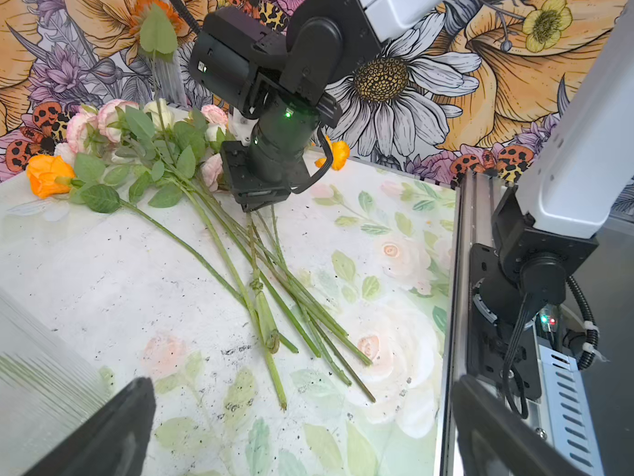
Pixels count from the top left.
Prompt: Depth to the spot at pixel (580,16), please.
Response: 0.435 m

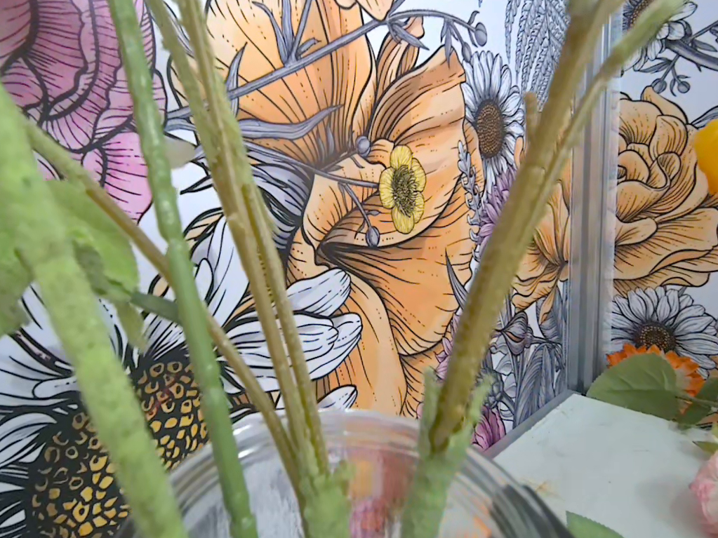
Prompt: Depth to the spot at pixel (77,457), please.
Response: 0.229 m

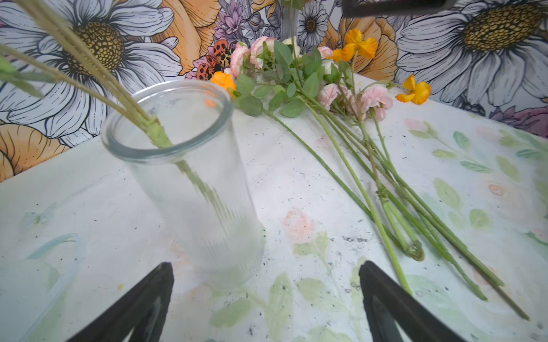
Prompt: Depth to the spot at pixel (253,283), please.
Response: 0.227 m

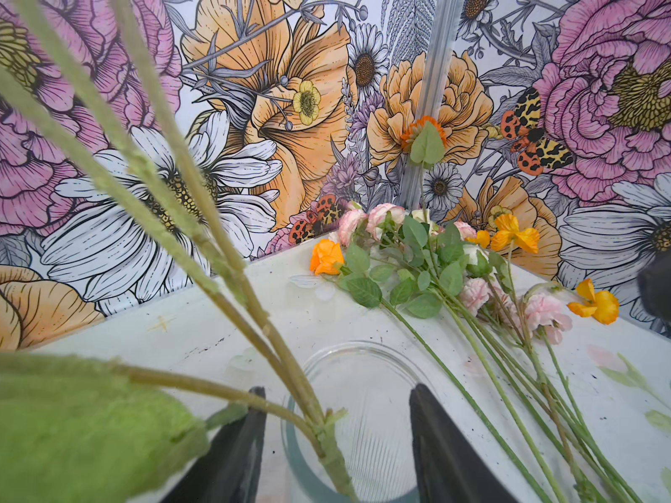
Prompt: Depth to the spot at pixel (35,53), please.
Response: 0.278 m

